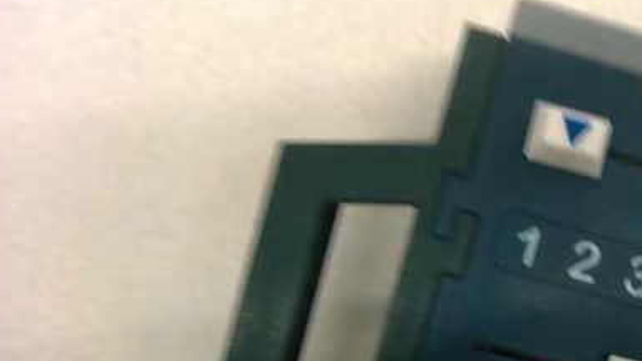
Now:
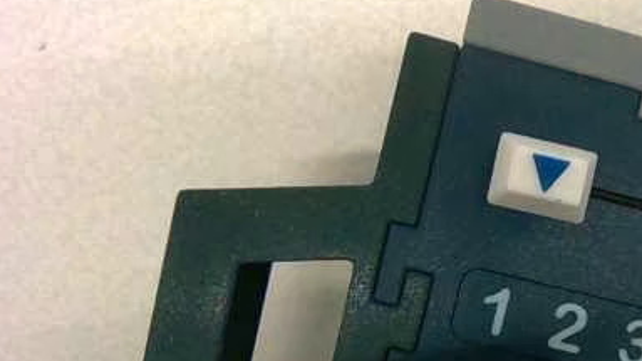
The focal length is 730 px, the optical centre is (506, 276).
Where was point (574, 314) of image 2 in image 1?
[589, 250]
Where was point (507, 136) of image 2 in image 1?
[542, 103]
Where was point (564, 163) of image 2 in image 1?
[587, 125]
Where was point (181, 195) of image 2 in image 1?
[282, 147]
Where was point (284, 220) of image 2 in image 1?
[362, 169]
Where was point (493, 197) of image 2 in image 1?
[530, 150]
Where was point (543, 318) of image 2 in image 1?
[566, 252]
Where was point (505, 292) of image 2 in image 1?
[536, 231]
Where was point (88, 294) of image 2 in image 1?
[160, 253]
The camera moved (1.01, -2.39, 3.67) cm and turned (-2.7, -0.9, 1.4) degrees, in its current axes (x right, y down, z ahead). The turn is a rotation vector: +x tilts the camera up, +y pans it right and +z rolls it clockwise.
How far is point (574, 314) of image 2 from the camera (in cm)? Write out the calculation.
Same point in image 1: (589, 250)
Lens distortion: small
With the camera's turn undone = (589, 250) rotated by (2.7, 0.9, -1.4) degrees = (600, 213)
Parallax in y = 213 - 314 = -101 px
Pixels from centre = 213 - 276 = -63 px
Depth = (focal length × move down - pixels from centre × move ahead) / parallax = (730 × (-2.39) - (-63) × 3.67) / (-101) = (-1744.7 - (-231.21)) / (-101) = -1513.49 / (-101) = 15.0 cm
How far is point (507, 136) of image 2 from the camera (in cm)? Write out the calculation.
Same point in image 1: (542, 103)
Lens distortion: small
With the camera's turn undone = (542, 103) rotated by (2.7, 0.9, -1.4) degrees = (549, 65)
Parallax in y = 65 - 136 = -71 px
Pixels from centre = 65 - 276 = -211 px
Depth = (focal length × move down - pixels from centre × move ahead) / parallax = (730 × (-2.39) - (-211) × 3.67) / (-71) = (-1744.7 - (-774.37)) / (-71) = -970.33 / (-71) = 13.7 cm
